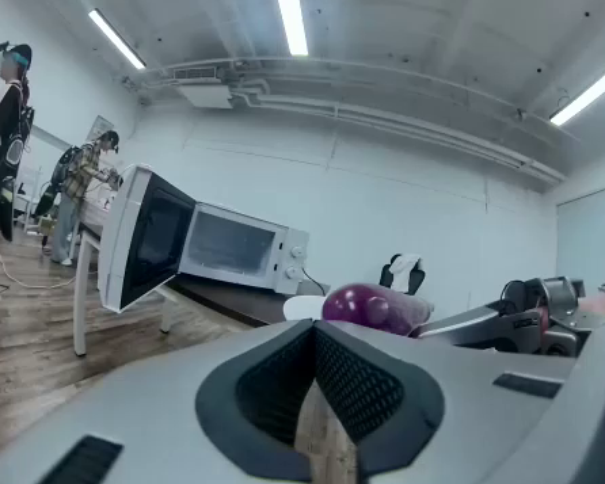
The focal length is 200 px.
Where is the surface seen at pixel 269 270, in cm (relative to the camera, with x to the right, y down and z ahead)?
(-12.0, 10.4, 74.1)

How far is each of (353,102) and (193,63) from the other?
2.39 metres

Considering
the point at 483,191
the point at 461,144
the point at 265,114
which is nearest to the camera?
the point at 461,144

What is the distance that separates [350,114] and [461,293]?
2774mm

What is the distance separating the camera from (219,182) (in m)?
2.94

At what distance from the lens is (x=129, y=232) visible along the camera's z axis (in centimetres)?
27.8

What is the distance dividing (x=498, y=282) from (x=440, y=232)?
117.3cm

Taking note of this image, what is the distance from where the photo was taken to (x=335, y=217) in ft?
8.52

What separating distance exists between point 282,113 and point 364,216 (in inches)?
81.91

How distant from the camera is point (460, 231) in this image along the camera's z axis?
2304 millimetres

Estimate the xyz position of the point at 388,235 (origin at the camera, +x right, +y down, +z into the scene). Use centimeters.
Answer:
(109.2, -7.0, 246.5)

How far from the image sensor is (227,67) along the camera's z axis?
89.89 inches

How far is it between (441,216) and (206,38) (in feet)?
13.90

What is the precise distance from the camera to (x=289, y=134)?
281.0cm

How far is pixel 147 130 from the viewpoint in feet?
10.96

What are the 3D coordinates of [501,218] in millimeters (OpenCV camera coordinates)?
(2872, -246, 2192)

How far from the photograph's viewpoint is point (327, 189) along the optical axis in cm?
264.7

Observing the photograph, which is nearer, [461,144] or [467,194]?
[461,144]

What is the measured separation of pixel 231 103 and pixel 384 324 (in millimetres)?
3750

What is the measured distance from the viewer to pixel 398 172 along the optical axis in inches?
98.63

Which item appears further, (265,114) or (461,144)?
(265,114)

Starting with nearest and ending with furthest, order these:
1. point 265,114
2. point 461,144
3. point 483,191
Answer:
point 461,144, point 483,191, point 265,114

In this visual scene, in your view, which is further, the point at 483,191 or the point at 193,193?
the point at 193,193
